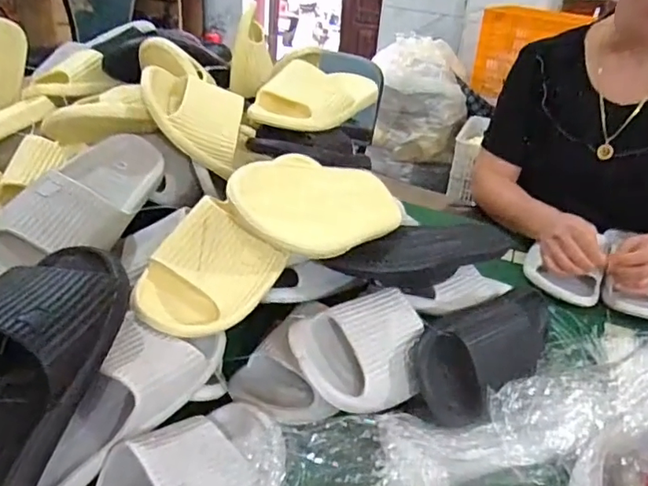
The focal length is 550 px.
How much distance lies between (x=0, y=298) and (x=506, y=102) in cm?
97.5

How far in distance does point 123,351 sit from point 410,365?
27.3 cm

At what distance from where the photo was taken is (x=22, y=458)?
389mm

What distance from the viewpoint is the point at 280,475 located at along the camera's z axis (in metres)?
0.484

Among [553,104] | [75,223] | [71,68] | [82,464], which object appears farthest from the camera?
[553,104]

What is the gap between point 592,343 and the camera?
2.407 ft

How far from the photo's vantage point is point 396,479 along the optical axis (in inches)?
18.58

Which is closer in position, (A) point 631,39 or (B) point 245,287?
(B) point 245,287

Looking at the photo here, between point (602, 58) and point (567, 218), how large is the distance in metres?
0.338

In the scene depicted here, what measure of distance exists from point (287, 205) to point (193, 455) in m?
0.235

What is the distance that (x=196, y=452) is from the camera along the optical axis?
17.98 inches

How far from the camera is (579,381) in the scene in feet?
1.855

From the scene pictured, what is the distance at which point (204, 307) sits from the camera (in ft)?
1.779

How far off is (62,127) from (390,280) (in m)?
0.468

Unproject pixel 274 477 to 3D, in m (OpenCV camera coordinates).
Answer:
(-0.042, 0.203, 0.481)

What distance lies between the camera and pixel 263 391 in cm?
58.8

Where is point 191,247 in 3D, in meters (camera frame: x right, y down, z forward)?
(-0.127, 0.004, 0.537)

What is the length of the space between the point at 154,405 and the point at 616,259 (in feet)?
2.313

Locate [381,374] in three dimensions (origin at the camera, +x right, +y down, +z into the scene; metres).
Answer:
(0.057, 0.130, 0.543)

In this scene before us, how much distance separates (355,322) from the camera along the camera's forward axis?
56.6cm

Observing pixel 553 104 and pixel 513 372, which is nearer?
pixel 513 372

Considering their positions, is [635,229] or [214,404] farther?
[635,229]

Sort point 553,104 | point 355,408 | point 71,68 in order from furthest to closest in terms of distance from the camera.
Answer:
1. point 553,104
2. point 71,68
3. point 355,408
